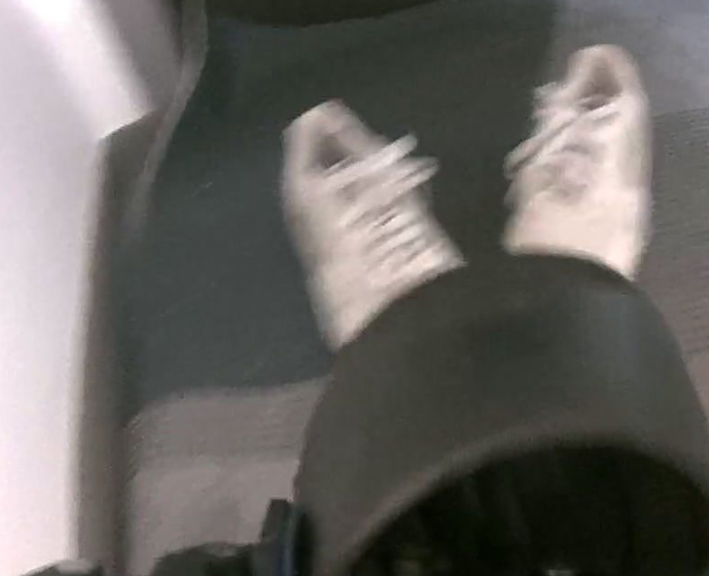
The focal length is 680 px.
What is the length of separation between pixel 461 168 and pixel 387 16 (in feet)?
1.30

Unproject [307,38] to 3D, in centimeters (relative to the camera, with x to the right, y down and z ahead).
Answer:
(-6.3, -35.4, 91.0)

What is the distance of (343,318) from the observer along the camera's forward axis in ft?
1.62

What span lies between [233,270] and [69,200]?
0.646ft

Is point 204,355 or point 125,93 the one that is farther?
point 125,93

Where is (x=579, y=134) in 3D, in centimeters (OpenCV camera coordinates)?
(17.9, -12.5, 51.0)

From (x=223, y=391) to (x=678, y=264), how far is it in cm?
37.4

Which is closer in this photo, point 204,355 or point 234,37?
point 204,355

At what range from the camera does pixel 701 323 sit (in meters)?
0.46

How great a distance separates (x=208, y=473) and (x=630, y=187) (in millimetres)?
399

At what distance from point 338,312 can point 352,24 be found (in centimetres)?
57.5

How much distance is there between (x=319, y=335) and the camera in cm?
52.5

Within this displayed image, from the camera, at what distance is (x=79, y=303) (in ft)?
1.90

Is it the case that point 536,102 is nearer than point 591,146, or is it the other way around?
point 591,146

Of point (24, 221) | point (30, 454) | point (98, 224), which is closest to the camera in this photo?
point (30, 454)

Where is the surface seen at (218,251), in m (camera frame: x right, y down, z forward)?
(-0.127, -0.035, 0.623)

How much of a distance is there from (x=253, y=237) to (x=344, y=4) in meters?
0.54

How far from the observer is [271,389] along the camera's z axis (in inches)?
19.62

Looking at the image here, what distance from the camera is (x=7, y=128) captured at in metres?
0.54

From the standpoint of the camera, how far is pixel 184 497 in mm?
446

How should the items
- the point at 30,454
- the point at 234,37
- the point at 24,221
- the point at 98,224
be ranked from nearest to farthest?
the point at 30,454
the point at 24,221
the point at 98,224
the point at 234,37

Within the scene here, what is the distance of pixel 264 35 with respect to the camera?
95.2 cm

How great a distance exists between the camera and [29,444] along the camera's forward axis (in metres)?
0.41
